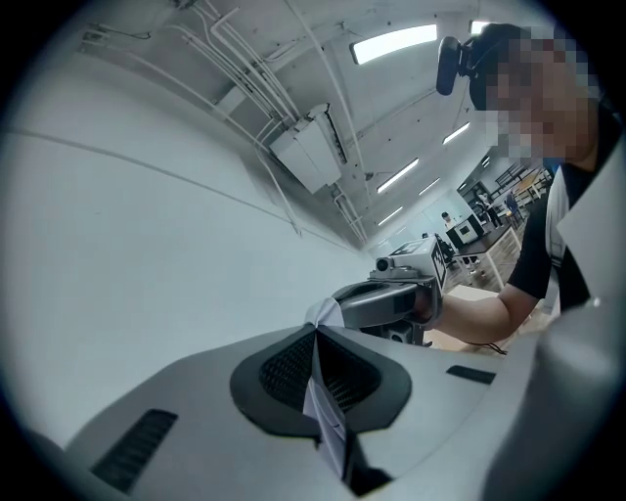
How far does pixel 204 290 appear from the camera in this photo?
0.300 metres

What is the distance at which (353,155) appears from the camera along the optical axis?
2.634 meters

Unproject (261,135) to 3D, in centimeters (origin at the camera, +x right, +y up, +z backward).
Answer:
(-48.0, 109.3, -115.1)

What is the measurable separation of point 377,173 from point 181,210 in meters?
4.128

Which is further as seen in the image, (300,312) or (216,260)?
(300,312)

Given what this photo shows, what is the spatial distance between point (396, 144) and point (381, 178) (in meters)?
0.931

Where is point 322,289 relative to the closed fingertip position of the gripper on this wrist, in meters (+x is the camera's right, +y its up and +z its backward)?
(0.049, -0.170, -0.732)

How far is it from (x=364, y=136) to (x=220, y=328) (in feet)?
10.871

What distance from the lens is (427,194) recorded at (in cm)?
558.9

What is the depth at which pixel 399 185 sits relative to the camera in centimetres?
477.3

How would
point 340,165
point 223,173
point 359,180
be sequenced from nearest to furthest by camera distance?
point 223,173
point 340,165
point 359,180

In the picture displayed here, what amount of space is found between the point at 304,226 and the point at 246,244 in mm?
846

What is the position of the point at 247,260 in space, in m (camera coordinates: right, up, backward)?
(-0.223, -0.034, -0.487)

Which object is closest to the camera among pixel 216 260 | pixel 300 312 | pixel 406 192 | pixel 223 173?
pixel 216 260

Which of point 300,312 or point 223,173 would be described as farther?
point 223,173

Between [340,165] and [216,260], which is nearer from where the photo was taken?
[216,260]

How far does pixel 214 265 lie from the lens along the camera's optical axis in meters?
0.363

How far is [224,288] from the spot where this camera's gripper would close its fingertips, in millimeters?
342

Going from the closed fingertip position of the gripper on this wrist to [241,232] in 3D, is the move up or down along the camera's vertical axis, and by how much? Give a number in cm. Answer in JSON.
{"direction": "up", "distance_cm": 12.6}

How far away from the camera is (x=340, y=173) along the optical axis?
1904mm

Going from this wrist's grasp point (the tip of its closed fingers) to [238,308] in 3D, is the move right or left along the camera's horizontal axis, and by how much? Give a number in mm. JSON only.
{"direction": "left", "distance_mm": 201}

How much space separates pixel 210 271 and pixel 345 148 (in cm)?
205.9

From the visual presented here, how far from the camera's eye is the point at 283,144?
47.50 inches

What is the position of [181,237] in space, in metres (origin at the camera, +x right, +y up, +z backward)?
(-0.344, 0.036, -0.314)

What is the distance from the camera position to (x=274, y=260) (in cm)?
62.0

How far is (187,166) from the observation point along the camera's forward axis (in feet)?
1.477

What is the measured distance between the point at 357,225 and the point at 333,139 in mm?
2788
